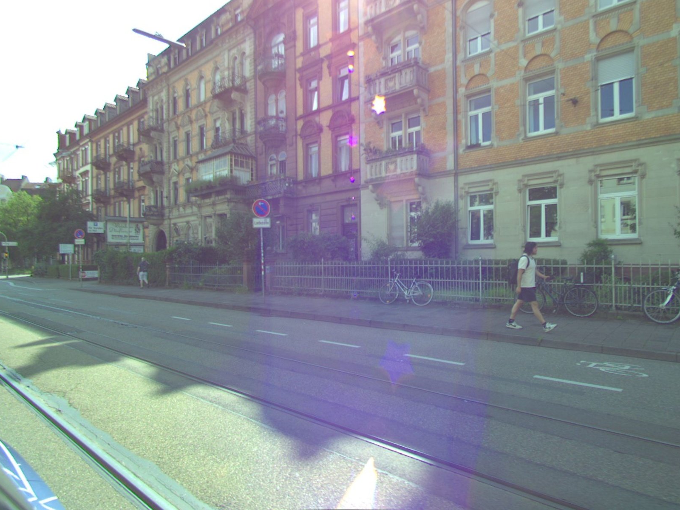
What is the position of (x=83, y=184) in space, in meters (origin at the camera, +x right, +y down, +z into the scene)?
(-30.45, -8.21, 51.19)

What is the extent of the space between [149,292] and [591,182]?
70.4ft

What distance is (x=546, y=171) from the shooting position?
618 inches

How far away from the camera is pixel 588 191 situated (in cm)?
1474

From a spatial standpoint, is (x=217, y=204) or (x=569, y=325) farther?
(x=217, y=204)

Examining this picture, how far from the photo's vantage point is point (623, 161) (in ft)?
46.0

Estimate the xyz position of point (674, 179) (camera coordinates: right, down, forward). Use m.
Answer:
(10.52, -2.32, 13.08)

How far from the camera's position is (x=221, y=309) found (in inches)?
585

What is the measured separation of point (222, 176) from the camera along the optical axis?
27.1 meters

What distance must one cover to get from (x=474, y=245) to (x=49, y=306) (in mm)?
16942

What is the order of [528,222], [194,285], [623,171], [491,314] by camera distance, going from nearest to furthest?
[491,314]
[623,171]
[528,222]
[194,285]

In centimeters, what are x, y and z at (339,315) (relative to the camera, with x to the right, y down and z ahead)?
(1, 161, 1160)

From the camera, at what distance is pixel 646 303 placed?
8.92 m

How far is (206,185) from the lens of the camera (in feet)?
89.0

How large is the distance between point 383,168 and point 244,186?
11385mm

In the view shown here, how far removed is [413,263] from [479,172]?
492 centimetres

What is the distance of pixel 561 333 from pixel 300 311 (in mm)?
7153

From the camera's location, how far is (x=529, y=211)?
16482mm

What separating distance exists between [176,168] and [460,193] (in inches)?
1029

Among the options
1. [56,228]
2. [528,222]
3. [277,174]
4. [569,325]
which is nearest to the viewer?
[569,325]

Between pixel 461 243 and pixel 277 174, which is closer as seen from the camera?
pixel 461 243

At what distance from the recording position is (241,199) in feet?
89.5

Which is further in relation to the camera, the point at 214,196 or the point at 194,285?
the point at 214,196
